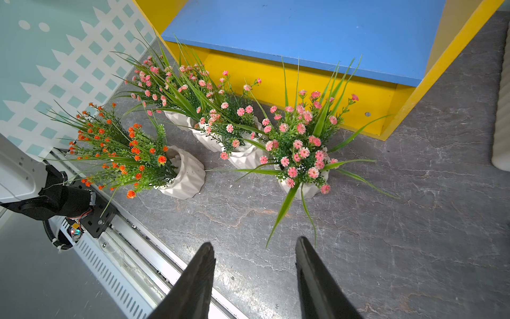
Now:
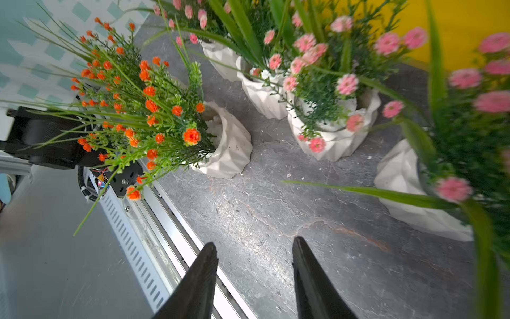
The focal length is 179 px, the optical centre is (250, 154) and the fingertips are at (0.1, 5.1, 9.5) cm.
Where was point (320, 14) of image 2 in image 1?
[220, 99]
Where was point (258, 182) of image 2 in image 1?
[211, 195]
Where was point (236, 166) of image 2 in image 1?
[194, 186]
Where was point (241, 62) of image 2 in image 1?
[190, 120]
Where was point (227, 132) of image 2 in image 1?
[184, 162]
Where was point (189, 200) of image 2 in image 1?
[160, 222]
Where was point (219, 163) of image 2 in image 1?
[180, 184]
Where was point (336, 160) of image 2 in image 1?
[254, 168]
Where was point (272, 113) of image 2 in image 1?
[216, 148]
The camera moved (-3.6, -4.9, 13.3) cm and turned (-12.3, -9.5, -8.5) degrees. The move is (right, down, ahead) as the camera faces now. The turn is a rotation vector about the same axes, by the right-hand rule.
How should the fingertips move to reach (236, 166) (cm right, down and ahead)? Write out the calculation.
Same point in image 1: (194, 186)
Lens distortion: small, but non-square pixels can throw off triangulation
Estimated depth: about 25.4 cm
Right of the camera: about -2.0 cm
Down from the camera: about 1.5 cm
From the fingertips = (right, down, depth) - fingertips = (-2.0, 1.5, 25.4) - (0.1, 5.1, 9.5) = (-2.1, -3.6, 15.9) cm
Between the fingers? no
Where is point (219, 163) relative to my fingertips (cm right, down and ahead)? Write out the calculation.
Same point in image 1: (180, 184)
Lens distortion: small, but non-square pixels can throw off triangulation
Estimated depth: about 22.6 cm
Right of the camera = (x - centre x) * depth / focal length = (219 - 250) * 22.6 / 179 = -3.9 cm
Down from the camera = (y - centre y) * depth / focal length = (163 - 154) * 22.6 / 179 = 1.1 cm
From the fingertips = (right, down, depth) - fingertips = (-3.9, 1.1, 22.6) - (0.1, 5.1, 9.5) = (-4.0, -4.0, 13.1) cm
Between the fingers? no
